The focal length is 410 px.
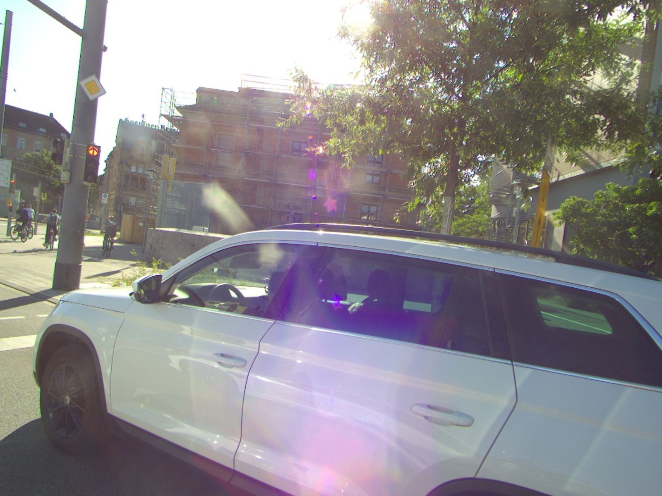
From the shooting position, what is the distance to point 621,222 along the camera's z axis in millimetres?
19559

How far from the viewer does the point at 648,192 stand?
18621 mm

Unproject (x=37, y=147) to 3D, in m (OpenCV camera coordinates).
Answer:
(-55.42, -18.22, 75.66)

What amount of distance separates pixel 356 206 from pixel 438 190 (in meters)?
28.4

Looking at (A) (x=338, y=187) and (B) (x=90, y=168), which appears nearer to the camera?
(B) (x=90, y=168)

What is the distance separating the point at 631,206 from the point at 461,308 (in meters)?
23.3

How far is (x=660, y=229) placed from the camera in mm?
17795

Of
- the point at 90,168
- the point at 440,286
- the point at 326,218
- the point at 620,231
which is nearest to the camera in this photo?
the point at 440,286

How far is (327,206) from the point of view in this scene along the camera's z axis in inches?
1282

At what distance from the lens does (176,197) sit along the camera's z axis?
24.4 meters

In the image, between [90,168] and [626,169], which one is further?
[90,168]

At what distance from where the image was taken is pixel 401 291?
182 centimetres

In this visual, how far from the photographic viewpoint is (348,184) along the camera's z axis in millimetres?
32695

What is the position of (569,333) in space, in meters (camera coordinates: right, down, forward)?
(0.95, 0.33, 1.64)

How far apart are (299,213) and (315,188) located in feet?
7.32

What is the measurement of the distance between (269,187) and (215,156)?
5247 millimetres

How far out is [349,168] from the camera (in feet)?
20.9

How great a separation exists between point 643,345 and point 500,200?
3139 cm

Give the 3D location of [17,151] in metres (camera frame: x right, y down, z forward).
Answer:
(-57.43, -16.99, 73.35)

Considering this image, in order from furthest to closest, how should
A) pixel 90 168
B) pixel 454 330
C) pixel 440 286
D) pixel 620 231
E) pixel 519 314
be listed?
pixel 620 231 > pixel 90 168 > pixel 454 330 > pixel 440 286 > pixel 519 314

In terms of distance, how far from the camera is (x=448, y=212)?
15.8 ft

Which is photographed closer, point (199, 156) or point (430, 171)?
point (430, 171)

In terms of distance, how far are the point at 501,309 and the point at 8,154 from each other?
308 feet
